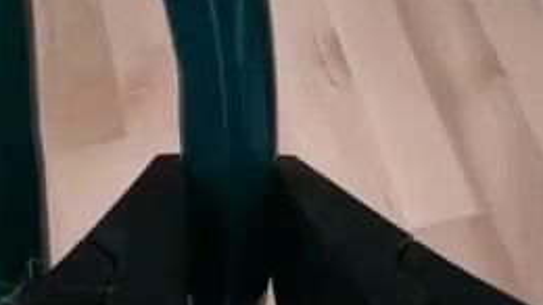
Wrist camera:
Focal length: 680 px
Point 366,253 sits 7.5 cm from the camera.
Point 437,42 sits 43.7 cm from the camera.
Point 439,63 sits 43.2 cm from the camera.
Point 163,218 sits 8.1 cm from the camera.
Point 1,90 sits 9.1 cm from the camera.
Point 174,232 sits 7.8 cm from the camera.
